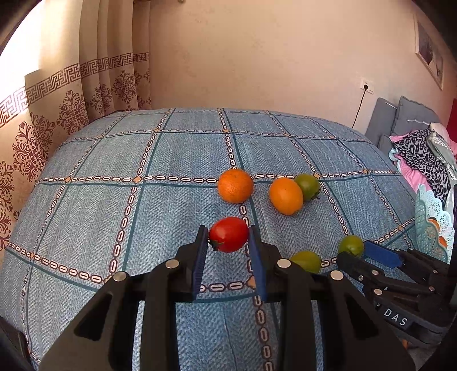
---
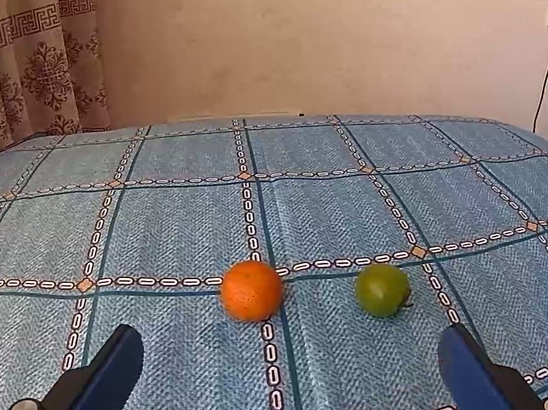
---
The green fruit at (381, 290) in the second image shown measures 38mm across.
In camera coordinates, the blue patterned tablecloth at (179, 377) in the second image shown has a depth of 208mm.
